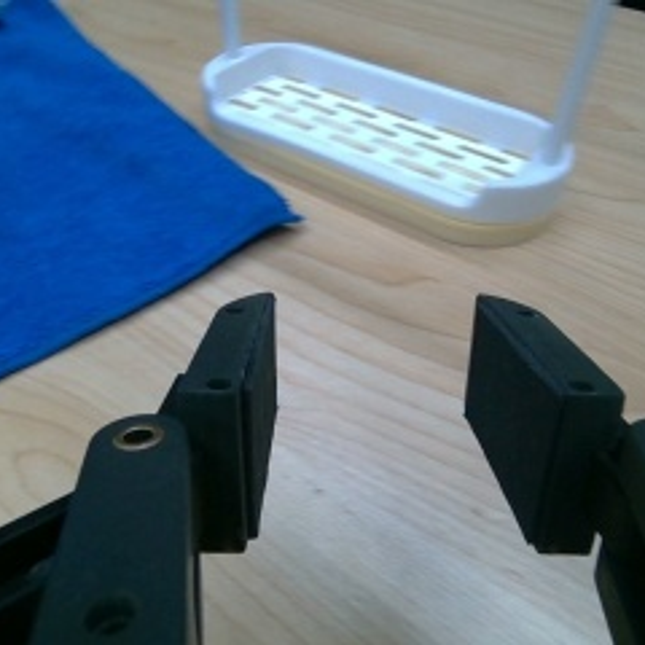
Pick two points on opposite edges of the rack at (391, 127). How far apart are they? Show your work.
Physical size ≈ 15.0 cm
Edge pixels: (210, 122), (576, 122)
Apparent size = 576 − 210 = 366 px
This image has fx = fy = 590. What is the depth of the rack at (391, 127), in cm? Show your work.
Depth = focal length × physical size / apparent size = 590 × 15.0 / 366 = 24.2 cm
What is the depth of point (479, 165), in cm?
23.7
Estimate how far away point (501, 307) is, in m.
0.098
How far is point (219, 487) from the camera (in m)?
0.076
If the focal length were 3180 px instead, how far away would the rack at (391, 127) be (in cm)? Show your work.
Depth = focal length × physical size / apparent size = 3180 × 15.0 / 366 = 130.3 cm
